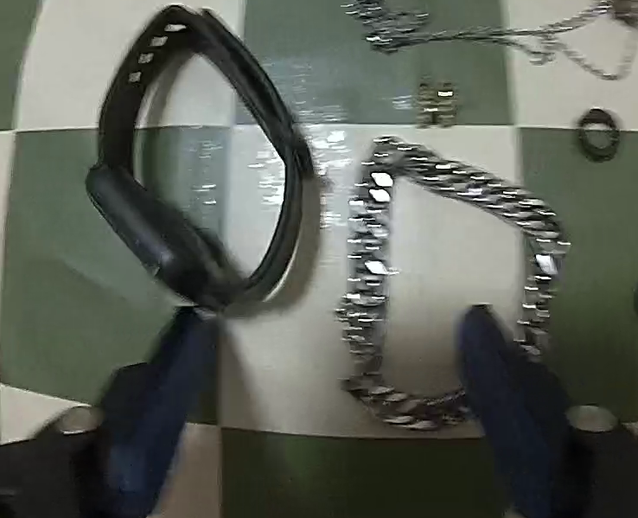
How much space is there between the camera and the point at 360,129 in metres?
0.13

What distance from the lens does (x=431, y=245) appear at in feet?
0.42

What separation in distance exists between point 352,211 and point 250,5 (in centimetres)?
6.5

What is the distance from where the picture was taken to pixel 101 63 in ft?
0.46

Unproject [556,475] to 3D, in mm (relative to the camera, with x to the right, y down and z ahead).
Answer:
(36, 35, 72)

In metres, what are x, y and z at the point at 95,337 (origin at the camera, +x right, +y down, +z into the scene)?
(-0.061, 0.023, 0.136)

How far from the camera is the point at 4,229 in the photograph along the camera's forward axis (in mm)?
141

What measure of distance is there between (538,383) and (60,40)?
16.0 centimetres

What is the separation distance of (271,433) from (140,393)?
0.159 feet

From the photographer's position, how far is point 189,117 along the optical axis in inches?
5.33

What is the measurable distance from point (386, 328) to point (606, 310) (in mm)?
57

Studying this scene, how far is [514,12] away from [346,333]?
3.80 inches

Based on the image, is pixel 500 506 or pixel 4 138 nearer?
pixel 500 506

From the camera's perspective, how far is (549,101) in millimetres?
124

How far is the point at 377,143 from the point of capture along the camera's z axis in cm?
12.9

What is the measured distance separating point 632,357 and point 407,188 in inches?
2.94

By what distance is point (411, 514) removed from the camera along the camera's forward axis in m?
0.12

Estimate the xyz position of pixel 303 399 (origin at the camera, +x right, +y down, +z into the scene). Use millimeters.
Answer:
(-4, 35, 129)

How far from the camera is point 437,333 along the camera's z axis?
126mm
